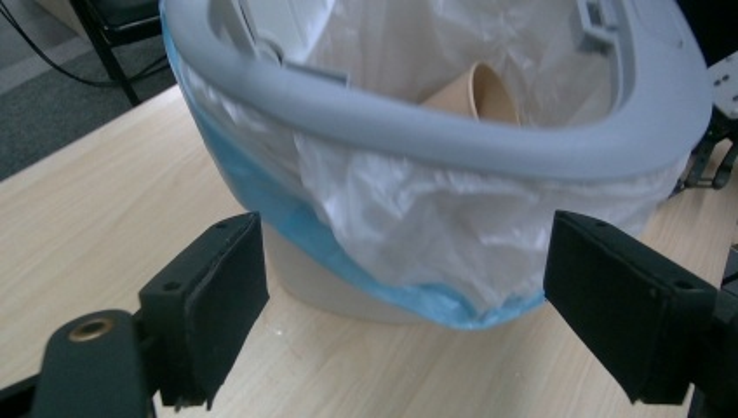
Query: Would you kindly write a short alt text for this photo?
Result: A robot gripper's view of a lined trash bin with a gray rim standing on a light wood surface.
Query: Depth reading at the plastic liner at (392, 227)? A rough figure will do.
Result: 127 mm
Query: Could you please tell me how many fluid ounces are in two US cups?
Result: There are 16 US fluid ounces in two US cups.
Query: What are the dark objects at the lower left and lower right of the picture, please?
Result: The gripper's fingers
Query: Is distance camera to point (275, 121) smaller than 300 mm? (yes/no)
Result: Yes
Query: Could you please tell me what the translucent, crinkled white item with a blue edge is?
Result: It is a plastic bag lining a trash bin.
